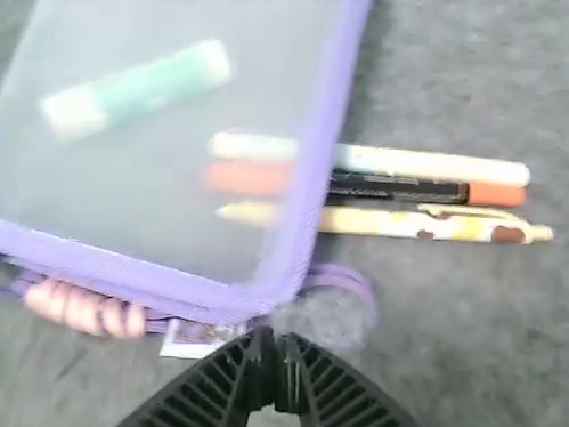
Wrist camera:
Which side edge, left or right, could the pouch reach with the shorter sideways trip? left
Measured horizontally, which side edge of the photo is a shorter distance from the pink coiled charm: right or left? left
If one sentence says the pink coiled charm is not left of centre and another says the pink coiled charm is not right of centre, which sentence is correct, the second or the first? the second
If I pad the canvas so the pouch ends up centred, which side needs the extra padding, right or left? left
